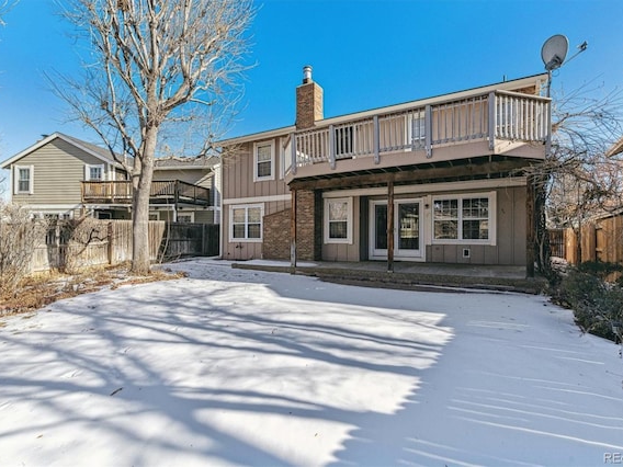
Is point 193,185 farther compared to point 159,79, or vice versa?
point 193,185

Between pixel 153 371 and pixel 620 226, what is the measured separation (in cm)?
932

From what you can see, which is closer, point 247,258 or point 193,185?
point 247,258

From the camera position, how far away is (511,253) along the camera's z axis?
28.9 feet

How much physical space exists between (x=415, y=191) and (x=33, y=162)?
22782 mm

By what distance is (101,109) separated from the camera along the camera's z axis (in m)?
9.34

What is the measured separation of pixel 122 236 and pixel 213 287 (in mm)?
6862

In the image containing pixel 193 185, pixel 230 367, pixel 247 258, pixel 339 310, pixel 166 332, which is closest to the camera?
pixel 230 367

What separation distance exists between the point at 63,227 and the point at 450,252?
39.0ft

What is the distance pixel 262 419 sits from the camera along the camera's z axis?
231 cm

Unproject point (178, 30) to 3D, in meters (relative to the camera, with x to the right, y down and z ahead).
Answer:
(-3.84, -5.90, 9.40)

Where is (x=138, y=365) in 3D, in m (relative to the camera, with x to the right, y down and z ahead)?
(-1.74, 1.34, 3.31)

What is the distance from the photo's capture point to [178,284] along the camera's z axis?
813 centimetres

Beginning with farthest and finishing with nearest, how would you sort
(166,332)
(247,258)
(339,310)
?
1. (247,258)
2. (339,310)
3. (166,332)

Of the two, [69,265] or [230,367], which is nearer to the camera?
[230,367]

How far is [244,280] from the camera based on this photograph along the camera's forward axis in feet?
29.1

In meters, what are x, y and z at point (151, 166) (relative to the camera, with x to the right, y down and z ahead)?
(-4.75, -2.02, 9.74)

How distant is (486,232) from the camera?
9.09 m

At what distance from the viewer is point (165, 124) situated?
11529 millimetres

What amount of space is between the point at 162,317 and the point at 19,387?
2.17 metres

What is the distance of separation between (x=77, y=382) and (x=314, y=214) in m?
8.90

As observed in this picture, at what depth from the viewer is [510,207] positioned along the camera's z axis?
8706mm

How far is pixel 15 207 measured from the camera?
8237 mm
